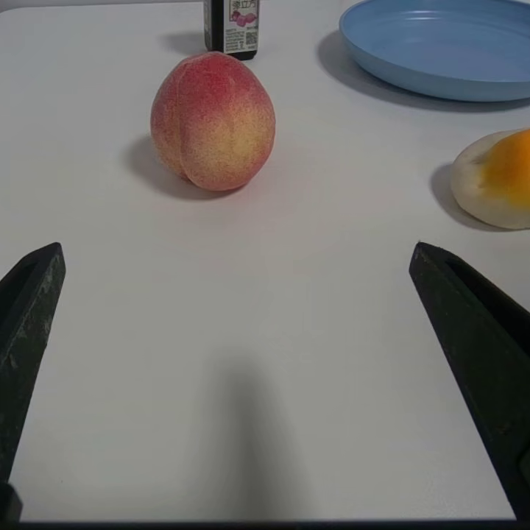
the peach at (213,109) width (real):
2.8in
